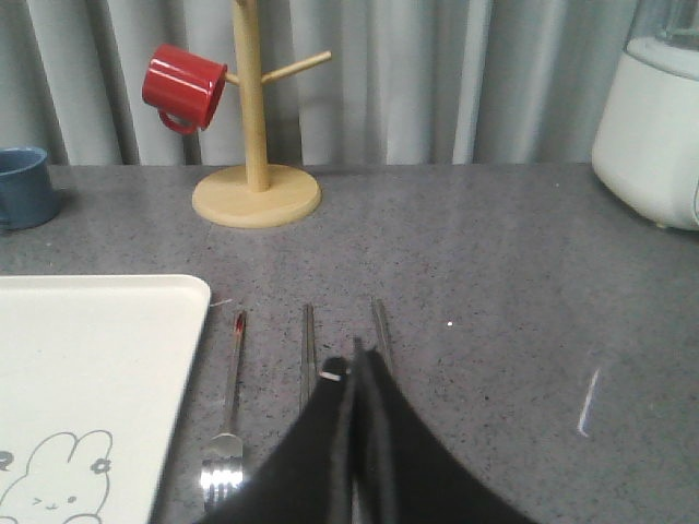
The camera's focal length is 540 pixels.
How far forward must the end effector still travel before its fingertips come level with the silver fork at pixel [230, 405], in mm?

~213 millimetres.

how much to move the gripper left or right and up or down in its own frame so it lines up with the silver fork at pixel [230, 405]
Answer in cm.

8.4 centimetres to the left, 16.1 centimetres down.

